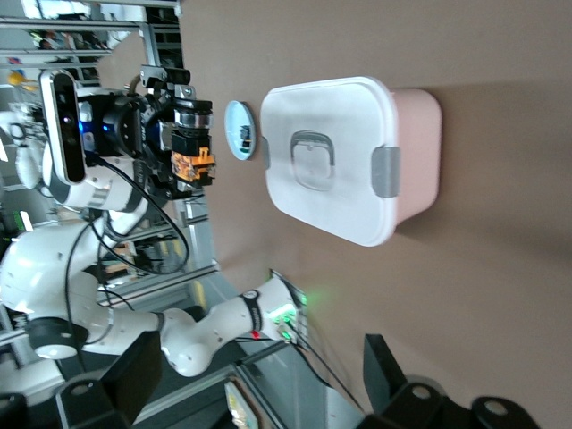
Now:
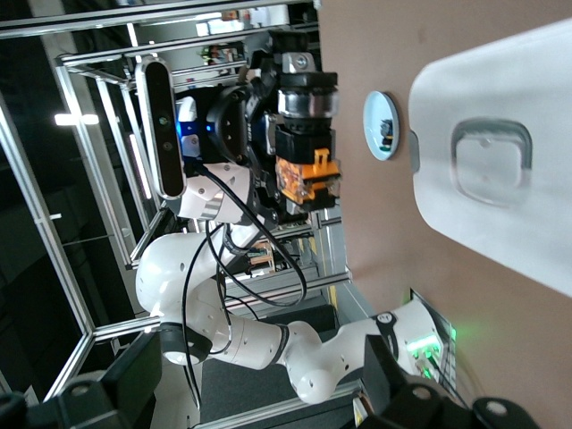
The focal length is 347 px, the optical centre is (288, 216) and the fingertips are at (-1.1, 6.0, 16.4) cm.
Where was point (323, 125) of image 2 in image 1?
[204, 133]
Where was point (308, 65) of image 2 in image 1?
[192, 94]
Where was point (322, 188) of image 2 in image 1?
[204, 171]
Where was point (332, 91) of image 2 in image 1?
[209, 113]
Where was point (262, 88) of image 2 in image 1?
[158, 104]
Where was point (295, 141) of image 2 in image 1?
[187, 142]
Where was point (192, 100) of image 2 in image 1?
[89, 105]
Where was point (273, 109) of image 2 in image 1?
[165, 118]
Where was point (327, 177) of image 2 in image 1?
[207, 165]
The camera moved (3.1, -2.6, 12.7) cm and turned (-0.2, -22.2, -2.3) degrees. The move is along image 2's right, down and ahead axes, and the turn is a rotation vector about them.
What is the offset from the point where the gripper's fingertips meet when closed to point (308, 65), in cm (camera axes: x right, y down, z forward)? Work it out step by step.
Match in image 1: (192, 94)
Lens distortion: small
Corrected for the turn = (192, 94) rotated by (0.2, 22.2, 2.3) degrees = (334, 95)
Shift in y = 95 − 65 = 30 px
Pixels from centre = 95 − 216 = -121 px
Depth = (focal length × move down − pixels from centre × move ahead) / shift = (347 × (-2.6) − (-121) × 12.7) / 30 = (-902.2 − (-1536.7)) / 30 = 634.5 / 30 = 21.1 cm
Right of the camera = (x − centre x) × depth / focal length = (308 − 288) × 21.1 / 347 = 1.2 cm
Down from the camera = (y − centre y) × depth / focal length = (65 − 216) × 21.1 / 347 = -9.2 cm
From the fingertips = (right, down, depth) − fingertips = (1.2, -9.2, 21.1) − (-1.1, 6.0, 16.4) = (2.3, -15.2, 4.7) cm
If I closed now, would that point be between the fingertips? no
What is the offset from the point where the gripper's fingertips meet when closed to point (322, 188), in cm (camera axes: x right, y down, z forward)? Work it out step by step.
Match in image 1: (204, 171)
Lens distortion: small
Corrected for the turn = (204, 171) rotated by (0.2, 22.2, 2.3) degrees = (342, 170)
Shift in x = 342 − 322 = 20 px
Pixels from centre = 342 − 288 = 54 px
Depth = (focal length × move right − pixels from centre × move ahead) / shift = (347 × 3.1 − 54 × 12.7) / 20 = (1075.7 − 685.8) / 20 = 389.9 / 20 = 19.5 cm
Right of the camera = (x − centre x) × depth / focal length = (322 − 288) × 19.5 / 347 = 1.9 cm
Down from the camera = (y − centre y) × depth / focal length = (188 − 216) × 19.5 / 347 = -1.6 cm
From the fingertips = (right, down, depth) − fingertips = (1.9, -1.6, 19.5) − (-1.1, 6.0, 16.4) = (3.0, -7.6, 3.1) cm
If I closed now, would that point be between the fingertips? no
